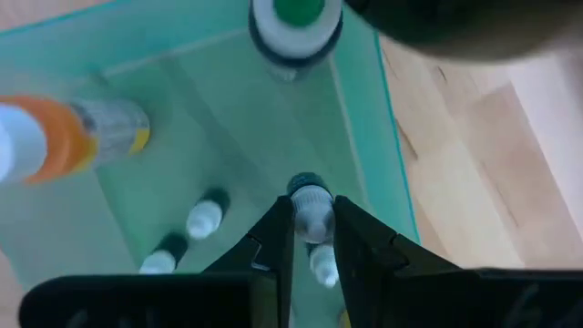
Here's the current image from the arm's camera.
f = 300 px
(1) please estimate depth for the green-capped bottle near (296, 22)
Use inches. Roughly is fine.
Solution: 4 inches
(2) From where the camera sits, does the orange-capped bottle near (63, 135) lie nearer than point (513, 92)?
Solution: Yep
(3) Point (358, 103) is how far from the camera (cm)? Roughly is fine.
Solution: 19 centimeters
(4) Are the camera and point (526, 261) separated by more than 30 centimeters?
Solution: Nope
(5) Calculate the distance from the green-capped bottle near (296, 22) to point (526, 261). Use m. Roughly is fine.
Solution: 0.24 meters
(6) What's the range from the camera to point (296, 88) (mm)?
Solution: 188 millimeters
